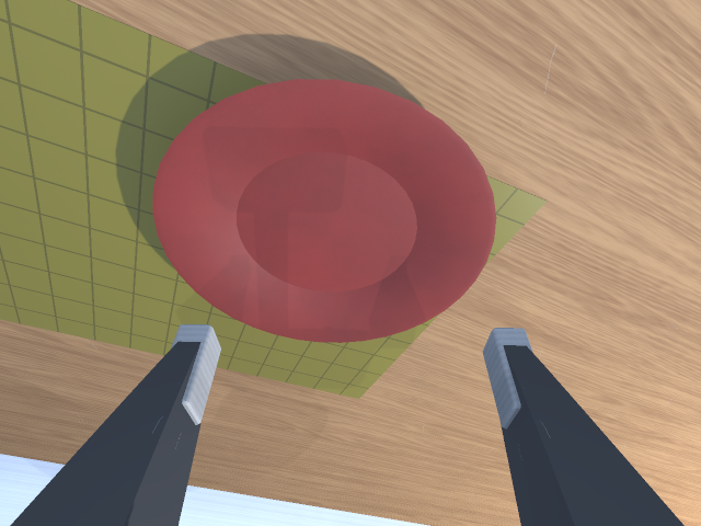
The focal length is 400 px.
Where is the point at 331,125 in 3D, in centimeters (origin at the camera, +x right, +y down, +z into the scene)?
(-0.8, -5.8, 17.0)

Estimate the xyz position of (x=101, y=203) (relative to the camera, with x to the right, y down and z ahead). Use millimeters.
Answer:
(-134, -32, 216)

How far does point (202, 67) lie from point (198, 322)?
18.1cm

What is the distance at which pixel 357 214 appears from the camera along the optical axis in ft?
0.70

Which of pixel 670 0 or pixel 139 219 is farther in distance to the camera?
pixel 139 219

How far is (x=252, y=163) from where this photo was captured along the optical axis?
0.620 ft

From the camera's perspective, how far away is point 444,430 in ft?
1.35

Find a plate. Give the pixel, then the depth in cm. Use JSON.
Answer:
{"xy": [324, 210], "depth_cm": 21.1}

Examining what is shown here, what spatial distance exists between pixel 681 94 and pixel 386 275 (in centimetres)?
16.1

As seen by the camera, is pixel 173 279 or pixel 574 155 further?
pixel 173 279

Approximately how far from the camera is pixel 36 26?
15.6cm

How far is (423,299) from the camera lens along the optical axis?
24.6cm

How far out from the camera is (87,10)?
0.15m

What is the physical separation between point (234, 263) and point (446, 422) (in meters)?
0.28

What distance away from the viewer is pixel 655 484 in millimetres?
515

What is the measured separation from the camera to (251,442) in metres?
0.44

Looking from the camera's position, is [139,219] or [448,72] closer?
[448,72]

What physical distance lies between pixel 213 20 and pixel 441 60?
91mm
